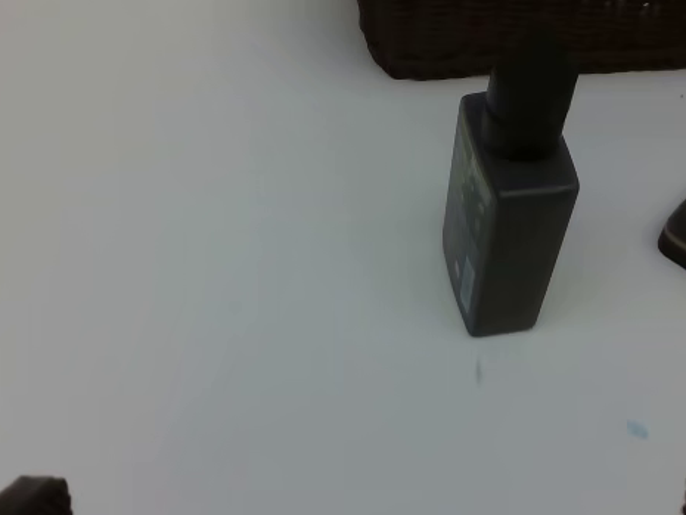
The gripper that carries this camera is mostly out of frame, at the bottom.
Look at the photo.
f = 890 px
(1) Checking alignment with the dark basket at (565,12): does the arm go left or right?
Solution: right
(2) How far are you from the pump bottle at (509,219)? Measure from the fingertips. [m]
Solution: roughly 0.234 m
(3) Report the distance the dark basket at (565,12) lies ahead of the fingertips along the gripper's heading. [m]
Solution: roughly 0.388 m
